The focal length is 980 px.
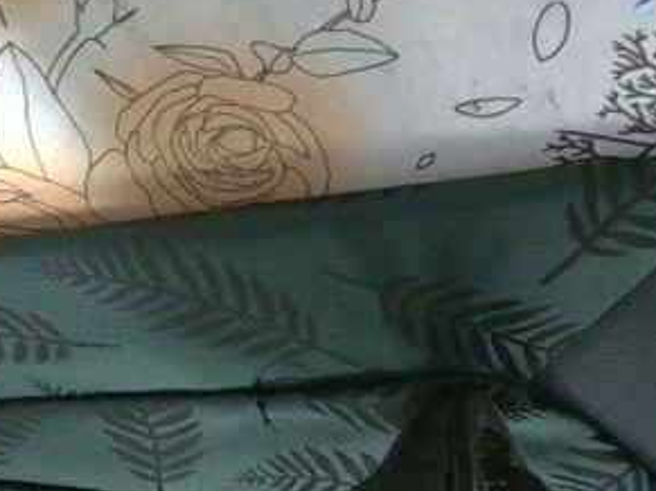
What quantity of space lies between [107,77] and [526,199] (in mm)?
53

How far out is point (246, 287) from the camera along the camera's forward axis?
13.5 cm

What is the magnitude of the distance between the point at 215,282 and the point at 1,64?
0.038m

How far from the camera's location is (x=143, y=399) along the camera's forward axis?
151mm

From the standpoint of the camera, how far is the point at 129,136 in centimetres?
12.8

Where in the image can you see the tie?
[64,345]

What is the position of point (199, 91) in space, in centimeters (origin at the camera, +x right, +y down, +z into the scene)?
(-1.5, -1.9, 12.2)

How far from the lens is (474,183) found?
0.403 ft

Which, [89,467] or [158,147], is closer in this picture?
[158,147]

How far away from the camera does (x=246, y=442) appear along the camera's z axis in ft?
0.496

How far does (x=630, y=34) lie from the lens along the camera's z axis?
106 millimetres

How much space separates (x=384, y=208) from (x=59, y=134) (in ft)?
0.138

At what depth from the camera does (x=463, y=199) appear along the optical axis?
12.3 centimetres

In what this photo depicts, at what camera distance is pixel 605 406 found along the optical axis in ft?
0.456

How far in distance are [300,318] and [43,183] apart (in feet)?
0.126

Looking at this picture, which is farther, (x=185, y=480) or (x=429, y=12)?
(x=185, y=480)

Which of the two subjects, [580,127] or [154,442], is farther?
[154,442]

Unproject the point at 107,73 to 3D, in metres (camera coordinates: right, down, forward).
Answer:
(-0.026, -0.021, 0.123)
